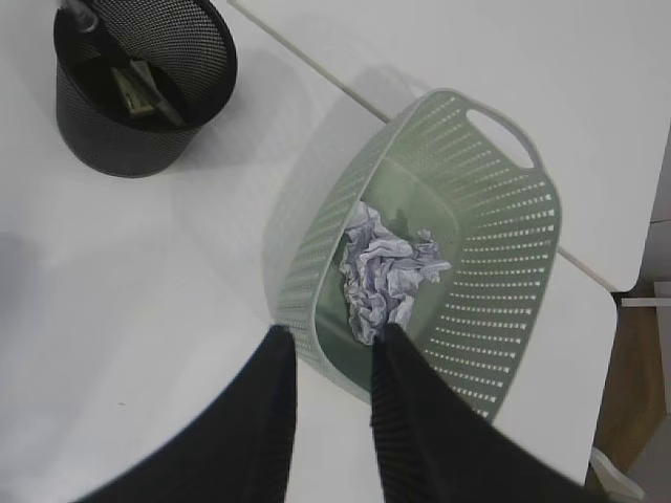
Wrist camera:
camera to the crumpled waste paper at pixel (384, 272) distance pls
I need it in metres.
0.362
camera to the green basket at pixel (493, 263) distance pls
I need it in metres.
0.414
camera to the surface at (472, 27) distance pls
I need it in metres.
0.498
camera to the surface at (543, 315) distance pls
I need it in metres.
0.492
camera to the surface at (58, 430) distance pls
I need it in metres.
0.292
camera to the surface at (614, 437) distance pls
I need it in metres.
1.622
